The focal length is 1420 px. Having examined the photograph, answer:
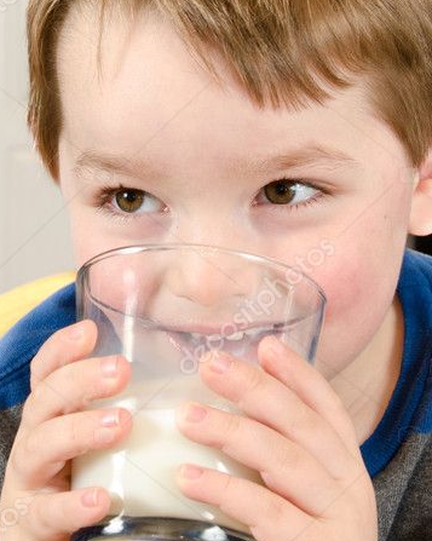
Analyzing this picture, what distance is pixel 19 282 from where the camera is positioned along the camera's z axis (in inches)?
176

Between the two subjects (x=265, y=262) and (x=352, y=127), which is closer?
(x=265, y=262)

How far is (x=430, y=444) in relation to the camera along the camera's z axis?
2.85ft

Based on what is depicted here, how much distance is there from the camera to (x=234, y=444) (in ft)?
1.88

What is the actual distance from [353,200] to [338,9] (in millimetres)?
101

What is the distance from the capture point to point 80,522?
1.95 feet

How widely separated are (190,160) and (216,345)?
0.42 feet

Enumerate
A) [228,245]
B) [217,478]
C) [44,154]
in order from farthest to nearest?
[44,154] > [228,245] > [217,478]

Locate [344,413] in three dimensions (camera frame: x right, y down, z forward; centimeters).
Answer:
(6, 6, 62)

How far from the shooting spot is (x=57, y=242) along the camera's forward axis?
4443mm

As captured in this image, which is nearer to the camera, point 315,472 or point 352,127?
point 315,472

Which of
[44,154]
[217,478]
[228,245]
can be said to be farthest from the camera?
[44,154]

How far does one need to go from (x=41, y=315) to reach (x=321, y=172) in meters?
0.27

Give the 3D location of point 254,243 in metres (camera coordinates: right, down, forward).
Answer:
(0.02, -0.01, 0.71)

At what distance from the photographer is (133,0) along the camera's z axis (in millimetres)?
752

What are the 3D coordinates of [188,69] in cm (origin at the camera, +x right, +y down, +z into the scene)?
(-1, -10, 72)

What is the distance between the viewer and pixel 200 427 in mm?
570

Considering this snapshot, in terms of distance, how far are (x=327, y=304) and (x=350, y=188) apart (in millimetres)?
63

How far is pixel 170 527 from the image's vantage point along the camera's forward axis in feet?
1.90

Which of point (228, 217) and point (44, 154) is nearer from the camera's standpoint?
point (228, 217)

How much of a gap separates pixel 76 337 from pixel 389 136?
253 mm

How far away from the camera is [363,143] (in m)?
0.76

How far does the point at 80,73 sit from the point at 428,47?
20cm
